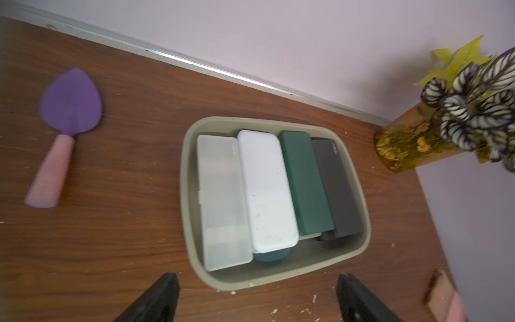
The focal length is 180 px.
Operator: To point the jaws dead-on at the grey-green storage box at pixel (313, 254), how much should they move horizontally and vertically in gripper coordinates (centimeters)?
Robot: 10.9 cm to the right, then 20.6 cm down
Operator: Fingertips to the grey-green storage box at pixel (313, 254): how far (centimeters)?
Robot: 29.5 cm
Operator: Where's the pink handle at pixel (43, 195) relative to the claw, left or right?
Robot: left
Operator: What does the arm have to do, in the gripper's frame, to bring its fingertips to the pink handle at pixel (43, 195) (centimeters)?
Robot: 26.6 cm to the left, then 3.8 cm down, then 12.5 cm forward
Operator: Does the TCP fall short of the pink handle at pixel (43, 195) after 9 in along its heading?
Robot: no
